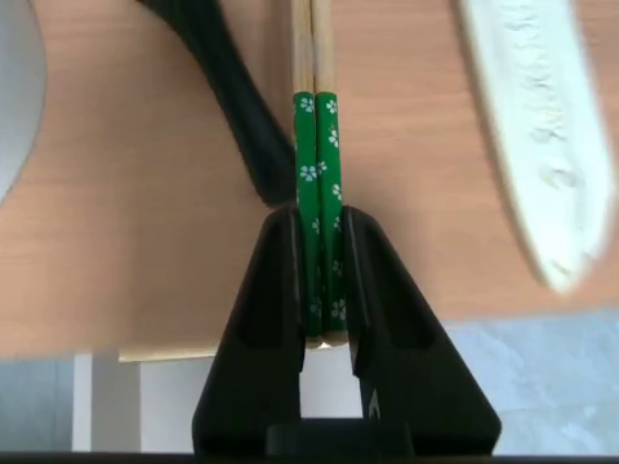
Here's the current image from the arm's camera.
front-most of the spot at (36, 384), the spot at (577, 191): spot at (577, 191)
the spot at (232, 241) depth value (m): 0.185
the spot at (577, 191) to the spot at (36, 384) dist (m): 1.030
the spot at (129, 66) observed depth (m): 0.199
depth to the spot at (114, 262) (m): 0.180
Euclidean the spot at (101, 285)–the spot at (114, 262) (m): 0.011
camera depth of the spot at (101, 285) (m): 0.177
